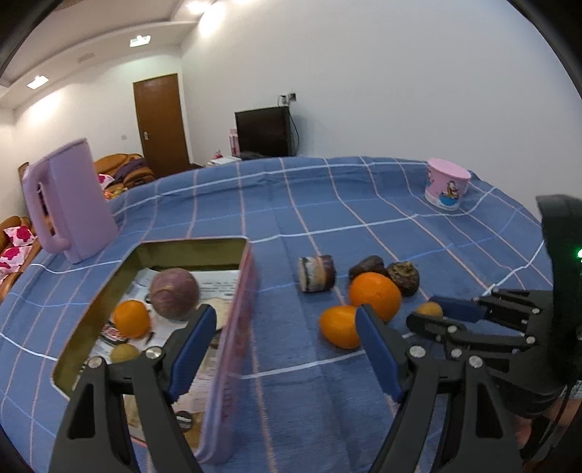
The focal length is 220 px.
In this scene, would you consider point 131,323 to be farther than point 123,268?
No

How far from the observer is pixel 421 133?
859mm

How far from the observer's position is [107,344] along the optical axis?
151 millimetres

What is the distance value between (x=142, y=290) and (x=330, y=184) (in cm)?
36.4

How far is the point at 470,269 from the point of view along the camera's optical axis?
209 millimetres

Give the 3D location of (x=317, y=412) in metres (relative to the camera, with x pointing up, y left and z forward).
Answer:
(-0.111, -0.022, 0.120)

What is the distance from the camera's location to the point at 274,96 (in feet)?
5.135

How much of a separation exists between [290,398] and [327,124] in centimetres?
155.1

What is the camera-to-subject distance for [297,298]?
0.210 m

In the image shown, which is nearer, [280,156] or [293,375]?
[293,375]

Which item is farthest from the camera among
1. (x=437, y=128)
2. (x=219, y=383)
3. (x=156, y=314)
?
(x=437, y=128)

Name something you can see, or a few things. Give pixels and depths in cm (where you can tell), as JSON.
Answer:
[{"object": "pink tin box", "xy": [232, 328], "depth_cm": 14.1}, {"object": "pink cartoon cup", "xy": [446, 185], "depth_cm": 33.3}, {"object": "pink kettle", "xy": [69, 203]}, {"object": "purple fruit", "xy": [175, 293], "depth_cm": 16.6}, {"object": "yellowish fruit", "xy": [124, 353], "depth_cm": 13.2}]

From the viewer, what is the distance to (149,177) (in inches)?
103.05

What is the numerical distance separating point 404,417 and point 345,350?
123 millimetres

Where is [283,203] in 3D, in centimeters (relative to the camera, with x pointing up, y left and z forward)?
(8.0, 0.2, 38.6)

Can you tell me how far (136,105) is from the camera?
2651 millimetres

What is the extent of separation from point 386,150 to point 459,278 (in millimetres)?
1121

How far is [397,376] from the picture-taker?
6.2 centimetres
